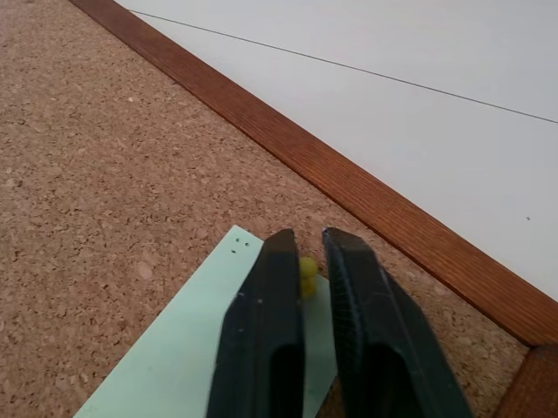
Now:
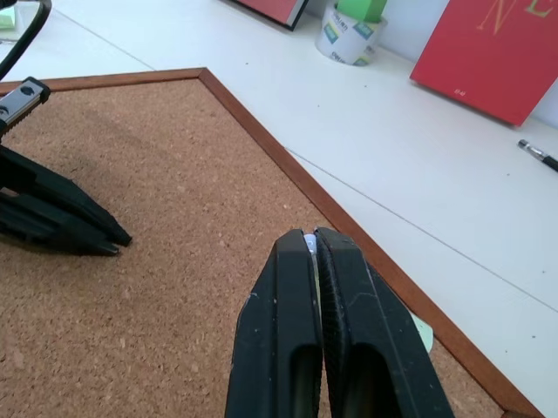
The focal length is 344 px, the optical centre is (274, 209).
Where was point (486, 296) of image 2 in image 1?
[485, 154]
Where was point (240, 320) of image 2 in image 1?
on the gripper
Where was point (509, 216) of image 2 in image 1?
[516, 27]
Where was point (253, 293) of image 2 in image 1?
on the gripper
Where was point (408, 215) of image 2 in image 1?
[348, 65]
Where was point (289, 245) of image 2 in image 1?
on the gripper
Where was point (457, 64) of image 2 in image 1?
out of view
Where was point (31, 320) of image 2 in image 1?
out of view
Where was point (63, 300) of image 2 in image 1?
out of view
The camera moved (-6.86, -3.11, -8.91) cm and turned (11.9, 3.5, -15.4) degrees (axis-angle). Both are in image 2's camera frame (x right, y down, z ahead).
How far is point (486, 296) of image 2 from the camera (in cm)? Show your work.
In image 1: (485, 154)
Lens distortion: small
With the camera's turn undone = (485, 154) rotated by (-11.9, -3.5, 15.4) degrees = (456, 279)
Parallax in x = 456 - 486 = -30 px
Pixels from centre = 456 - 274 = 182 px
Depth = (focal length * move right - pixels from centre * move ahead) / parallax = (344 * (-6.86) - 182 * (-8.91)) / (-30) = (-2359.84 - (-1621.62)) / (-30) = -738.22 / (-30) = 24.6 cm
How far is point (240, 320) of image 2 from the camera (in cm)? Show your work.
In image 1: it moves with the camera, so can't triangulate
Estimated depth ≈ 6.5 cm
